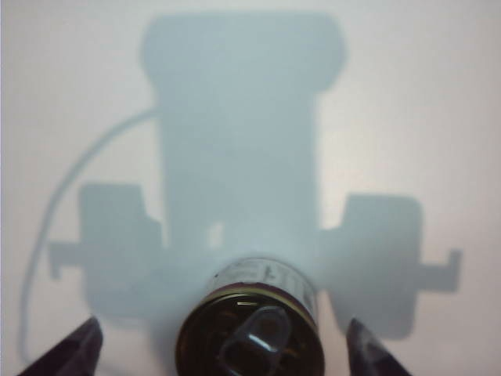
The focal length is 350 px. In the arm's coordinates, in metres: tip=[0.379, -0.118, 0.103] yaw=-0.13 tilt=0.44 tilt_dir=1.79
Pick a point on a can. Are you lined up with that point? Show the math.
Can: at (272, 316)
Going straight down, the gripper lands at: (242, 294)
Gap right in the image ≈ 0.010 m
Gap up in the image ≈ -0.007 m
Image right, in the arm's axes = (cos(yaw), sin(yaw)) = (cos(-0.13), sin(-0.13)) = (0.992, -0.130)
Image up, in the arm's axes = (-sin(yaw), cos(yaw)) = (0.130, 0.992)
Move = gap right * image right + gap up * image up = 0.010 * (0.992, -0.130) + (-0.007) * (0.130, 0.992) = (0.009, -0.008) m
Target = tip + move = (0.379, -0.118) + (0.009, -0.008) = (0.388, -0.126) m
Distance to move = sqrt(0.009^2 + (-0.008)^2) = 0.012 m
Lined up (within 0.02 m)? 0.012 < 0.02, so yes
